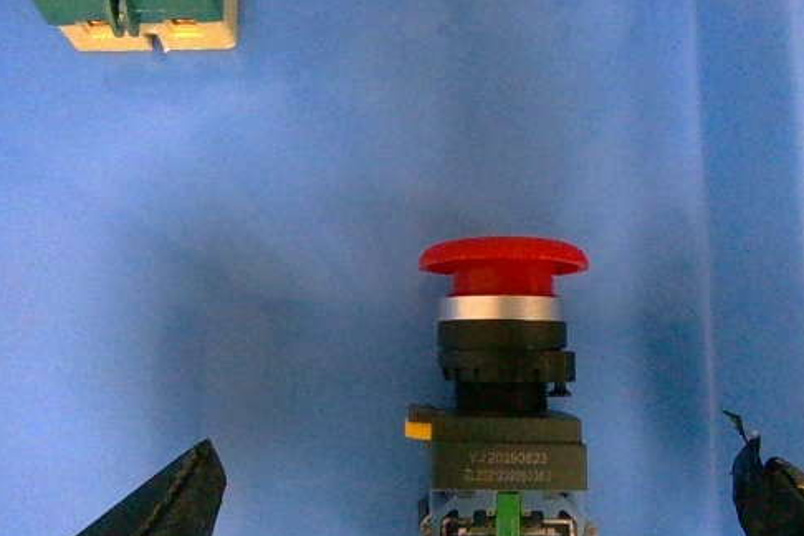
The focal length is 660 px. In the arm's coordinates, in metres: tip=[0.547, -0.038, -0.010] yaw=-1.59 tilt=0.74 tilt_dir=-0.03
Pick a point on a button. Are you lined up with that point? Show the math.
Button: at (502, 419)
Going straight down, the gripper lands at: (456, 452)
Error right in the picture: about 0.009 m
Error up in the picture: about 0.007 m
Picture right, in the arm's axes = (cos(yaw), sin(yaw)) = (cos(-1.59), sin(-1.59)) = (-0.019, -1.000)
Picture up, in the arm's axes = (-sin(yaw), cos(yaw)) = (1.000, -0.019)
Move = error right * picture right + error up * picture up = 0.009 * (-0.019, -1.000) + 0.007 * (1.000, -0.019) = (0.007, -0.009) m
Goal = tip + move = (0.547, -0.038) + (0.007, -0.009) = (0.554, -0.047) m
Distance to move = sqrt(0.007^2 + (-0.009)^2) = 0.011 m
Lined up (within 0.02 m)? 0.011 < 0.02, so yes
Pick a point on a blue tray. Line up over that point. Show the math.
Blue tray: at (220, 320)
Going straight down, the gripper lands at: (456, 452)
Error right in the picture: about -0.059 m
Error up in the picture: about 0.033 m
Picture right, in the arm's axes = (cos(yaw), sin(yaw)) = (cos(-1.59), sin(-1.59)) = (-0.019, -1.000)
Picture up, in the arm's axes = (-sin(yaw), cos(yaw)) = (1.000, -0.019)
Move = error right * picture right + error up * picture up = -0.059 * (-0.019, -1.000) + 0.033 * (1.000, -0.019) = (0.034, 0.058) m
Goal = tip + move = (0.547, -0.038) + (0.034, 0.058) = (0.581, 0.020) m
Distance to move = sqrt(0.034^2 + 0.058^2) = 0.067 m
Lined up already (within 0.02 m)? 0.067 >= 0.02, so no
